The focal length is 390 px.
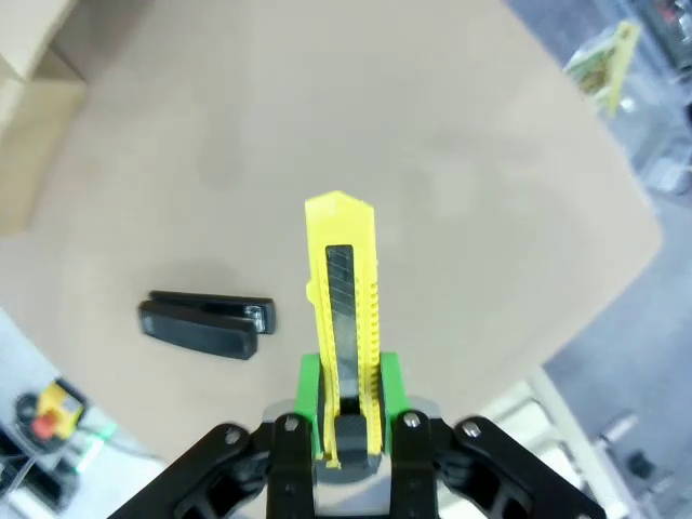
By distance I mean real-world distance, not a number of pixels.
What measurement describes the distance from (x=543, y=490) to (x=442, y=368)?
0.912 ft

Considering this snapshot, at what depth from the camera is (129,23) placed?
248 millimetres

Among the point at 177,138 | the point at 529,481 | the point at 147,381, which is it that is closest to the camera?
the point at 529,481

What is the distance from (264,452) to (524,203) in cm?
27.4

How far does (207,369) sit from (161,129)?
22.8cm

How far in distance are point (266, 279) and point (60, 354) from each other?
0.973 ft

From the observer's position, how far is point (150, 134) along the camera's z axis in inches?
11.18

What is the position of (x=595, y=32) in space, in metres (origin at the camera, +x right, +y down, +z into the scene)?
(0.746, -0.707, 0.853)

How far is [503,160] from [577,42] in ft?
3.29

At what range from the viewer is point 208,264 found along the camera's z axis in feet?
1.06

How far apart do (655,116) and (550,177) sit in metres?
1.17

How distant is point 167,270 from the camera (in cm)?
32.7

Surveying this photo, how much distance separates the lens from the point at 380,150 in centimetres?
28.3

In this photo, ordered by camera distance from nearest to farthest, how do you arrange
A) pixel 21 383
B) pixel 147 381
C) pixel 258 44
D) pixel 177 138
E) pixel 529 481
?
1. pixel 529 481
2. pixel 258 44
3. pixel 177 138
4. pixel 147 381
5. pixel 21 383

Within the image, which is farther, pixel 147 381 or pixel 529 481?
pixel 147 381

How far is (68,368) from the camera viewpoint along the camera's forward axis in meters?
0.38

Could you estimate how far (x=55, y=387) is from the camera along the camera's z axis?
54.9cm

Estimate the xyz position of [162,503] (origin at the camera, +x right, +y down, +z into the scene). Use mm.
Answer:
(-44, 56, 74)

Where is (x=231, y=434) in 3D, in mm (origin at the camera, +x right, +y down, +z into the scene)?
(-31, 45, 98)

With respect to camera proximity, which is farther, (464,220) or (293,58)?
(464,220)

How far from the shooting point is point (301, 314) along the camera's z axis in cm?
33.4

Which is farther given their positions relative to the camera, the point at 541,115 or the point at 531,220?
the point at 531,220

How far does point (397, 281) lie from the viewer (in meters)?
0.32
